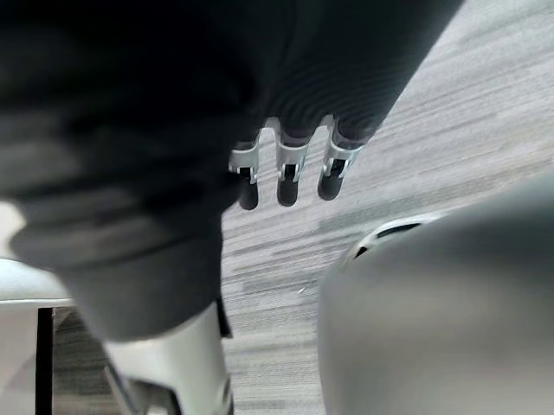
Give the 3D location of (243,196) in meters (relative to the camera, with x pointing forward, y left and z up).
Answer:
(0.162, 0.016, 0.013)

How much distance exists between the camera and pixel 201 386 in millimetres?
64

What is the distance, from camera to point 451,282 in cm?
11.1

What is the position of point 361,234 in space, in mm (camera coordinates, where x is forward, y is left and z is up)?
(551, -195, -35)

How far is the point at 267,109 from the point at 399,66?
33 mm

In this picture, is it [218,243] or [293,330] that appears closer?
[218,243]

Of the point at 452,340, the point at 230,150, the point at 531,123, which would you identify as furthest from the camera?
the point at 531,123

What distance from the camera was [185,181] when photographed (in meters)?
0.051

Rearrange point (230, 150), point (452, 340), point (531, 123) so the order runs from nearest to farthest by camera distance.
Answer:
1. point (230, 150)
2. point (452, 340)
3. point (531, 123)

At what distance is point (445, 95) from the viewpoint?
1.708 feet

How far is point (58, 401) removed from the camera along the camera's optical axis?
883 mm

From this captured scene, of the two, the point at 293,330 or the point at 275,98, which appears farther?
the point at 293,330

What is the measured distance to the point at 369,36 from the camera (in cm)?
4.9

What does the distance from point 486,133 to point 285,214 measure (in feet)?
1.388

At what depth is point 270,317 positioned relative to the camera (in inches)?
24.42

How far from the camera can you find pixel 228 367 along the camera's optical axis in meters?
0.655

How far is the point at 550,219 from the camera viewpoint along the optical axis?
111mm

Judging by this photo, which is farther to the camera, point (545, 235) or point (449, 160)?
point (449, 160)

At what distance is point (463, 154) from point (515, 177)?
0.294 ft

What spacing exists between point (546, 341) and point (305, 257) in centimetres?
49.2

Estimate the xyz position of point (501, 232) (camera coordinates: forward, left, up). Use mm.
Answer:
(115, -103, -6)

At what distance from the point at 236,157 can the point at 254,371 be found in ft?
2.073

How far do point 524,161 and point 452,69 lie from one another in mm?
225
